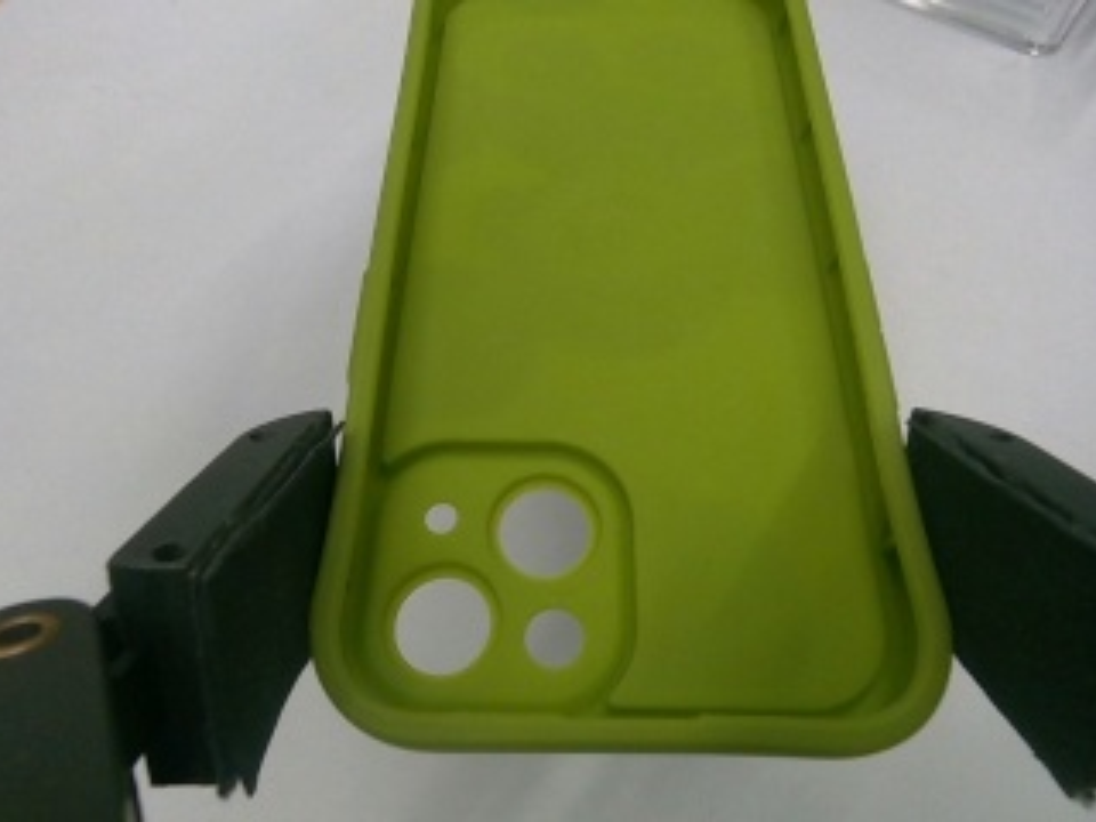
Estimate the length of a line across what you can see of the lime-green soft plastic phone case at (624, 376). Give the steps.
Actual size: about 6.8 cm
Endpoints: (351, 376), (888, 376)
Size in pixels = 888 - 351 = 537 px
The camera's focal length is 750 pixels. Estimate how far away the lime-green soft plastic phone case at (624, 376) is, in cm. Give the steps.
Distance = focal length * actual size / size in pixels = 750 * 6.8 / 537 = 9.5 cm
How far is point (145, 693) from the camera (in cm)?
6.4
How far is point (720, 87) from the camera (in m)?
0.138
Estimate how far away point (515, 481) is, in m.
0.094
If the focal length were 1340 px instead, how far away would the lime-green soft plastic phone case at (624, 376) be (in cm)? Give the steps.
Distance = focal length * actual size / size in pixels = 1340 * 6.8 / 537 = 17.0 cm
